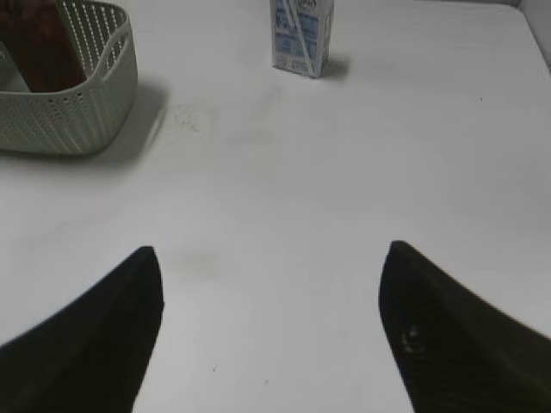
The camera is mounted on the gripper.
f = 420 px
Q1. In order to align with the basket at <78, 103>, should the arm translate left or right?
A1. left

Q2. What's the forward offset of the basket at <78, 103> from the fingertips along the tool axis?
A2. approximately 26.0 centimeters

